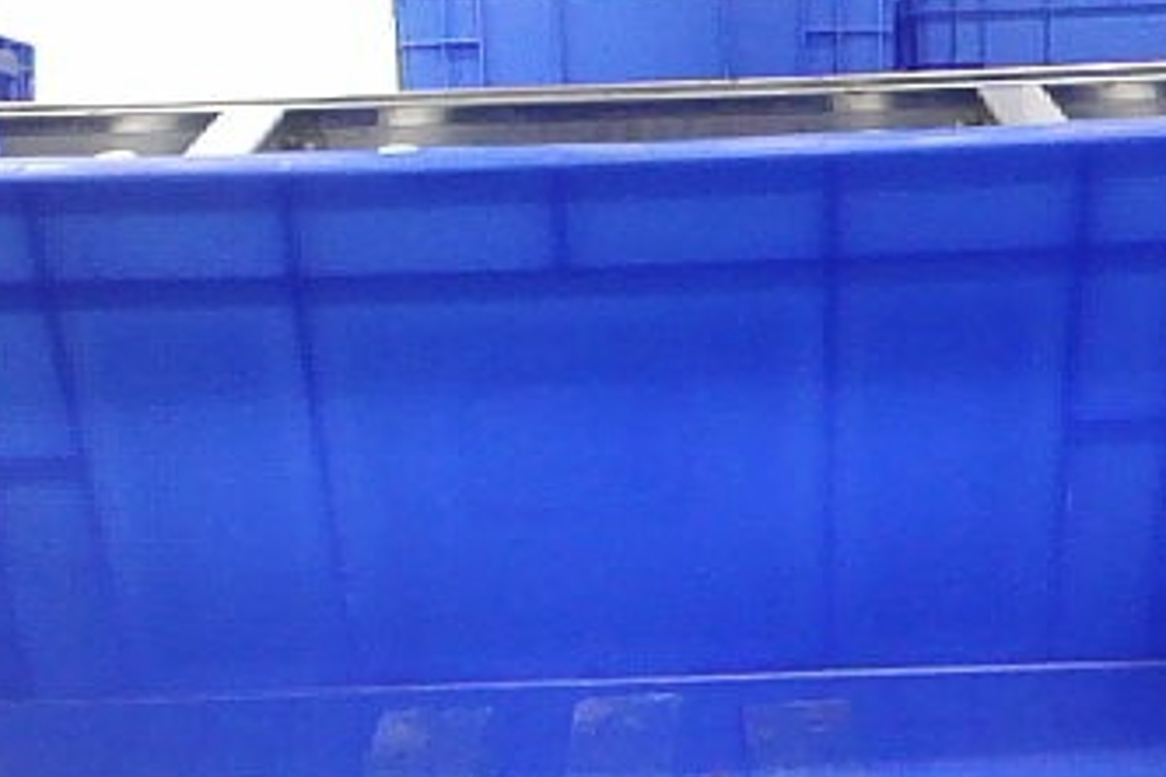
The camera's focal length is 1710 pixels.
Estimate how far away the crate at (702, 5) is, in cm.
116.3
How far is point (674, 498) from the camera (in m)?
0.46
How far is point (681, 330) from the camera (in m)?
0.43
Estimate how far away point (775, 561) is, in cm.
46.4
